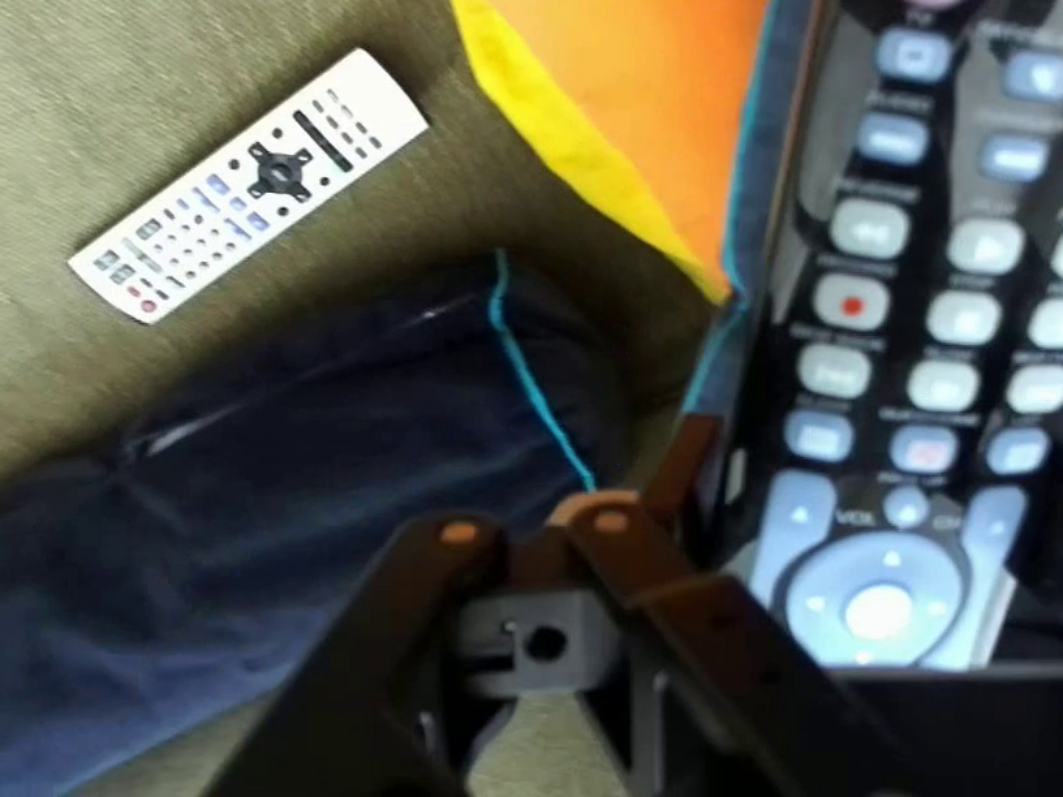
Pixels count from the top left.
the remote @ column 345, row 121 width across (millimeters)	51
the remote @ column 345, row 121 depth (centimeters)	47.7
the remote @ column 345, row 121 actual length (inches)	7.7
